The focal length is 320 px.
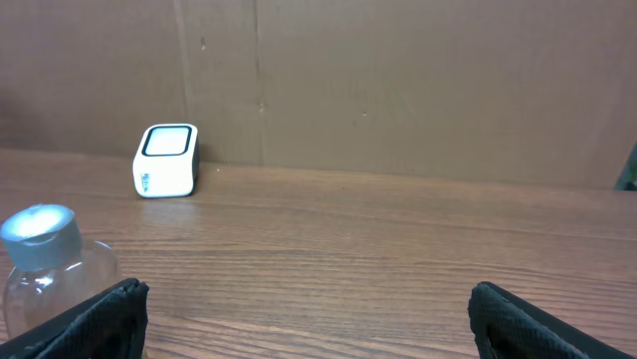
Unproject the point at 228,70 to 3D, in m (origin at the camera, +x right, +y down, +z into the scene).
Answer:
(-0.157, -0.195, 0.581)

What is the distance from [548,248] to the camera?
42.4 centimetres

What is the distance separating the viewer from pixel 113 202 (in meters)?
0.502

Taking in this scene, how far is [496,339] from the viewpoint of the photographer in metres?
0.084

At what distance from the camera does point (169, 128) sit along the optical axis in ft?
1.852

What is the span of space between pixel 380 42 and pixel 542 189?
1.299 ft

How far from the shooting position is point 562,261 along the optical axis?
40.1cm

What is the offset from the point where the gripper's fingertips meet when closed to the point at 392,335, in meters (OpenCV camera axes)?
(0.071, 0.110, 0.203)

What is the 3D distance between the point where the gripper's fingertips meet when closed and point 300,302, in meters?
0.254

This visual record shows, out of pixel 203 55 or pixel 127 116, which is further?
pixel 127 116

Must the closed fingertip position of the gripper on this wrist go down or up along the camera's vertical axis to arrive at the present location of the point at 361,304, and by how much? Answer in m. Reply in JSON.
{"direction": "down", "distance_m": 0.094}

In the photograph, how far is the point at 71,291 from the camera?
0.179 m

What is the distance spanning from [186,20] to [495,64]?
1.723ft

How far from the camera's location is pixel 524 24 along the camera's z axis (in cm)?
49.8

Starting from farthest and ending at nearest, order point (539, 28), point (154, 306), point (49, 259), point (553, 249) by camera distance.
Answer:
point (539, 28)
point (553, 249)
point (154, 306)
point (49, 259)

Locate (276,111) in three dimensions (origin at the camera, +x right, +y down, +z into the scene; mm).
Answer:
(-74, -125, 603)

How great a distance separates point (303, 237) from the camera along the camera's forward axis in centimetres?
43.2

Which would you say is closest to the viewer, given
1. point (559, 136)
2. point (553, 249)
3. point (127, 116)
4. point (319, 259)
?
point (319, 259)

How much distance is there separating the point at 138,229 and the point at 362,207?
32.4 cm

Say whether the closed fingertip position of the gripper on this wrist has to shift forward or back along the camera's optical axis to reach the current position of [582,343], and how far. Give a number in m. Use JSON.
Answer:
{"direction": "back", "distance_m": 0.034}

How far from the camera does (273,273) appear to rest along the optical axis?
368 mm

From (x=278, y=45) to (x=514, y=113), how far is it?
424mm

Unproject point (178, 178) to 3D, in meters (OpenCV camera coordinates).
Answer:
(-0.217, 0.000, 0.510)

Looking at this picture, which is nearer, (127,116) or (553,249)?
(553,249)

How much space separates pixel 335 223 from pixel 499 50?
38.4 centimetres

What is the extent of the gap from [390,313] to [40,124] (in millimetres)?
788

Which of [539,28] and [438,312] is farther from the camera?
[539,28]
